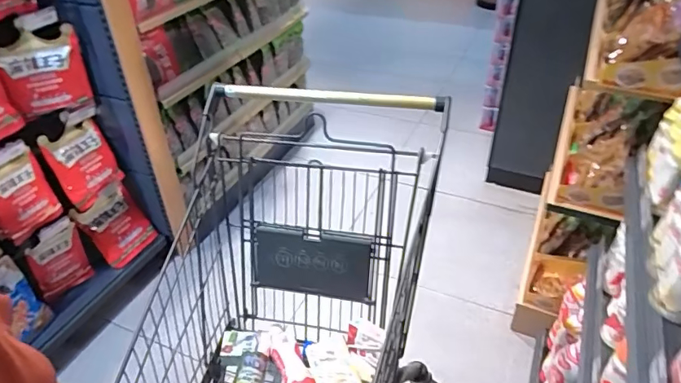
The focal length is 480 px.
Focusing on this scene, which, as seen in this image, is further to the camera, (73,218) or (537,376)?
(73,218)

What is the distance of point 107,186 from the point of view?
5.638ft

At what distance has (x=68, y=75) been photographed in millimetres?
1479

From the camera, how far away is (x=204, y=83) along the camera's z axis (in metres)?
1.846

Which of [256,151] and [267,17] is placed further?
[267,17]

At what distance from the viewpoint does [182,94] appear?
177.2 centimetres

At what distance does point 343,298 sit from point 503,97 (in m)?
2.012

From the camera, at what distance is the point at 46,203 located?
146.3cm

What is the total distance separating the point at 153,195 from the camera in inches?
73.16

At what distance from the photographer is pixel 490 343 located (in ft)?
5.540

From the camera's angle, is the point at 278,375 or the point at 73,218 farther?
the point at 73,218

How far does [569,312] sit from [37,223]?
156.6 centimetres

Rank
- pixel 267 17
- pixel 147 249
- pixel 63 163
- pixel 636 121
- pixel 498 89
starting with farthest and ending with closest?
pixel 498 89 → pixel 267 17 → pixel 147 249 → pixel 63 163 → pixel 636 121

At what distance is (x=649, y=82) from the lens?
1025mm

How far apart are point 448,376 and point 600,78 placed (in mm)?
1068

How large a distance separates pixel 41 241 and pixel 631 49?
1739mm

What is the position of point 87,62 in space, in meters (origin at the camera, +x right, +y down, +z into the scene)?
(-0.816, -0.417, 1.541)

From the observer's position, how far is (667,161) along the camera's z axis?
0.917 metres

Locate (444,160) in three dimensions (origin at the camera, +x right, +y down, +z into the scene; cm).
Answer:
(59.5, -18.0, 273.7)

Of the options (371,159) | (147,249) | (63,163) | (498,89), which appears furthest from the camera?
(498,89)

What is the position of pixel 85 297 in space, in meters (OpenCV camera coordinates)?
(-0.921, 0.384, 1.723)

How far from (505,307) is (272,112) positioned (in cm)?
150.3

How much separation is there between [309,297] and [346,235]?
19.6 cm
